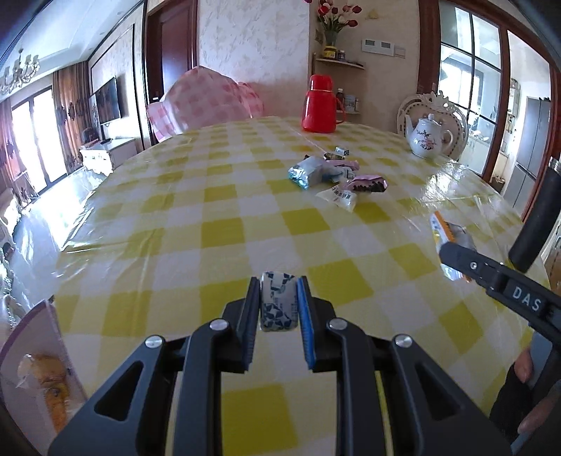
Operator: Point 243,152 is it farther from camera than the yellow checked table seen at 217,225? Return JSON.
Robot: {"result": true}
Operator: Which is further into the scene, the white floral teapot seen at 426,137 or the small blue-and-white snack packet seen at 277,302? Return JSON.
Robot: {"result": "white floral teapot"}
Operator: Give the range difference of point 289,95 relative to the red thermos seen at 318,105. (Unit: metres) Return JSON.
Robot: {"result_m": 0.564}
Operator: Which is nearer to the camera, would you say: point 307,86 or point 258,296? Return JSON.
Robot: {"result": "point 258,296"}
